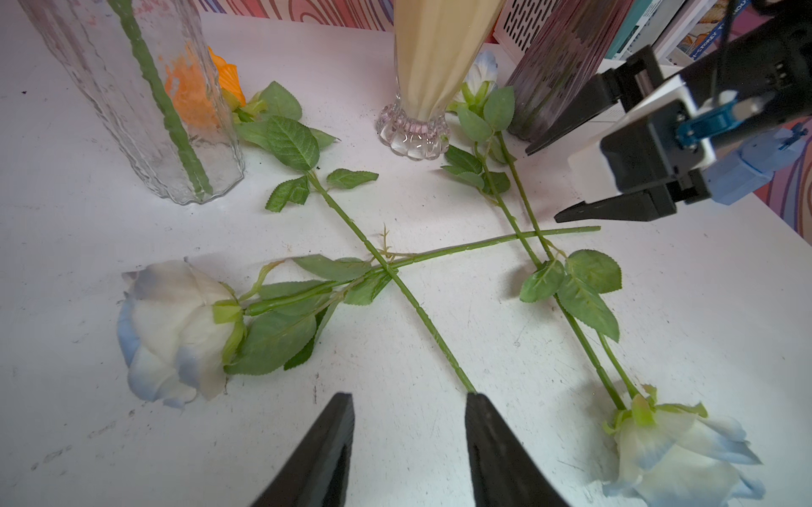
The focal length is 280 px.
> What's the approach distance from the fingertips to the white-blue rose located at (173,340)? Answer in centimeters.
4.4cm
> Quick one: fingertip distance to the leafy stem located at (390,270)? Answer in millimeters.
148mm
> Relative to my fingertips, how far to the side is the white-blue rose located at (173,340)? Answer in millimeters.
116mm to the left
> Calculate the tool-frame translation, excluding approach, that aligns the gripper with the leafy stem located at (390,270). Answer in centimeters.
1.4cm to the left, then 3.4cm down
